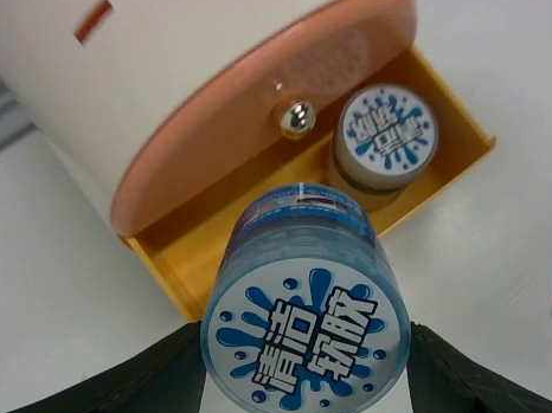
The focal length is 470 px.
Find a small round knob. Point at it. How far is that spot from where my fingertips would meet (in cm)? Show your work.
Where the fingertips would meet: at (303, 335), depth ≈ 14.9 cm
Small round knob: at (297, 120), depth ≈ 23.6 cm
Forward = object depth - fingertip depth = 23.6 - 14.9 = 8.7 cm
Right of the fingertips ≈ -0.7 cm
Down from the fingertips ≈ -9.9 cm
Straight-line distance = √(forward² + right² + down²) = √(8.7² + (-0.7)² + (-9.9)²) = 13.2 cm
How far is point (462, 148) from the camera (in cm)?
30.9
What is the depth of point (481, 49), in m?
0.496
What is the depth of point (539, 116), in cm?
49.4
